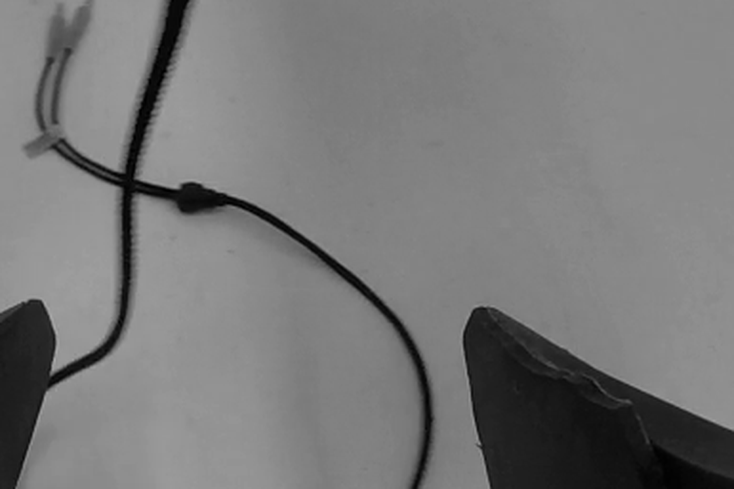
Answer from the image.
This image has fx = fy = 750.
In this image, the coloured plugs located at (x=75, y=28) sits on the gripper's left.
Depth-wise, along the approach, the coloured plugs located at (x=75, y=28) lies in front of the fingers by 31.3 centimeters.
